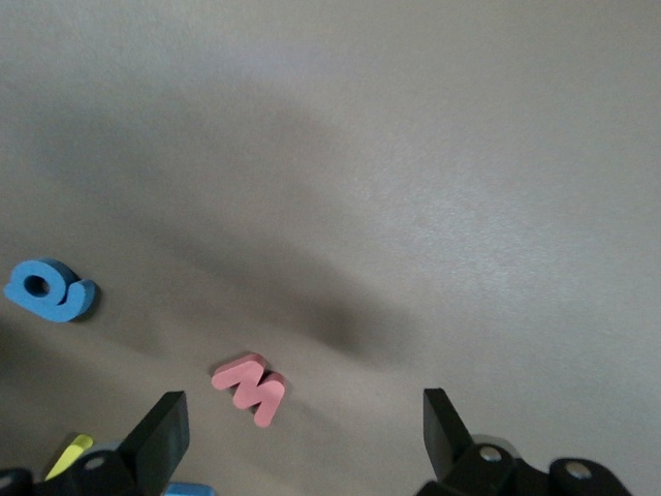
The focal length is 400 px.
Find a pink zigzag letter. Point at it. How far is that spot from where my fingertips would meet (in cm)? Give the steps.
Where the fingertips would meet: at (306, 395), depth ~ 16.4 cm
Pink zigzag letter: at (244, 372), depth ~ 18.8 cm
Ahead = object depth - fingertip depth = 18.8 - 16.4 = 2.4 cm
Right of the fingertips ~ -3.1 cm
Down from the fingertips ~ -0.2 cm
Straight-line distance = sqrt(ahead**2 + right**2 + down**2) = sqrt(2.4**2 + (-3.1)**2 + (-0.2)**2) = 3.9 cm
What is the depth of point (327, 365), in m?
0.197
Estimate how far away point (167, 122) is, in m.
0.176
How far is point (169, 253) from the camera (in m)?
0.186
